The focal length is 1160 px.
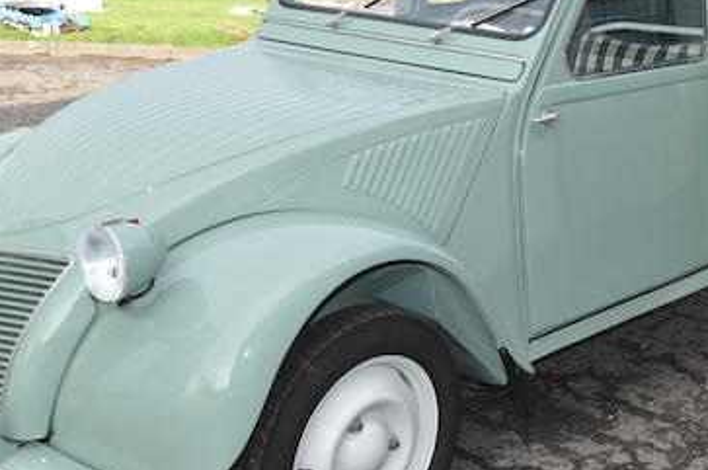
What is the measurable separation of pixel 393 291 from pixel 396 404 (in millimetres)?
339

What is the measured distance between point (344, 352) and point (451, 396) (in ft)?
1.53

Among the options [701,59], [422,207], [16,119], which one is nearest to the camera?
[422,207]

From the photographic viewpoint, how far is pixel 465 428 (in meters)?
4.07

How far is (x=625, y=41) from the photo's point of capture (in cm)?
370

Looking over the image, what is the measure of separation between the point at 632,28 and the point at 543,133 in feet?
1.96

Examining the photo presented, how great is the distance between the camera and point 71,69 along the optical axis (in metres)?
11.4

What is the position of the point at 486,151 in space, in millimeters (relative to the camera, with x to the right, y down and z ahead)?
(383, -242, 3338)

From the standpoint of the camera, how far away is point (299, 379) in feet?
9.32

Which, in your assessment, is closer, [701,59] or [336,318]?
[336,318]

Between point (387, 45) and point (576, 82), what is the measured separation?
0.66 metres

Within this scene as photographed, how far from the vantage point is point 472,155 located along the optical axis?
10.9 feet

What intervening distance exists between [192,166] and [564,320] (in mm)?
1270

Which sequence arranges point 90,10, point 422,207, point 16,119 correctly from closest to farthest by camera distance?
point 422,207
point 16,119
point 90,10

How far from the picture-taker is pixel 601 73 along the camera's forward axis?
3.60 m

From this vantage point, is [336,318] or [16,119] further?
[16,119]

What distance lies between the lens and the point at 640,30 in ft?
12.4

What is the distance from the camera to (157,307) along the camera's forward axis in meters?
2.81

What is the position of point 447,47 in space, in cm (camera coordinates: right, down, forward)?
(29, -59, 363)

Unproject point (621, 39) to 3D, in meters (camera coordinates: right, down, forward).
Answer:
(0.86, -0.63, 3.69)

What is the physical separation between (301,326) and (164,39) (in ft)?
34.5

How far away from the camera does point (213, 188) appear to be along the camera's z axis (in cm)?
298

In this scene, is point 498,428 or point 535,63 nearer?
point 535,63
